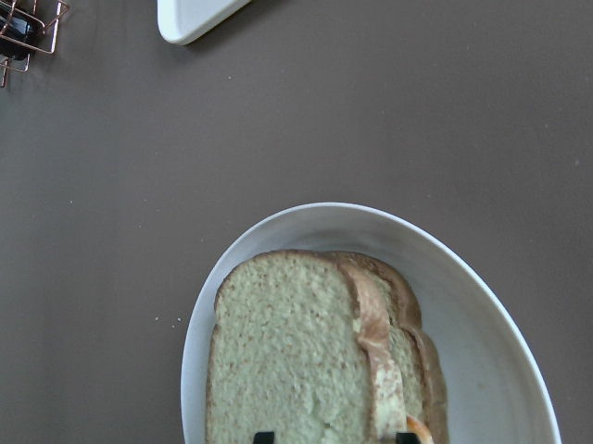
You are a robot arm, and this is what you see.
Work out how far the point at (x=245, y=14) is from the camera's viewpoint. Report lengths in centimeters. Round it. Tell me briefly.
In camera coordinates, the point at (x=245, y=14) has a depth of 30 cm.
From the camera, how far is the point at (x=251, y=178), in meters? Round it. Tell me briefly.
The point at (x=251, y=178) has a depth from the camera of 0.28 m.
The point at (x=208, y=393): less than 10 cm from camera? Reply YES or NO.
NO
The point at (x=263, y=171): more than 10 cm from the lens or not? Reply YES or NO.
YES
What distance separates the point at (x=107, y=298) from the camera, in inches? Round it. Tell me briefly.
The distance between the lens and the point at (x=107, y=298) is 15 in.
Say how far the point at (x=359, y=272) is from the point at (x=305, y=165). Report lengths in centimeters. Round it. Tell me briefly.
A string stretched from the point at (x=359, y=272) to the point at (x=305, y=165) would measure 9 cm.
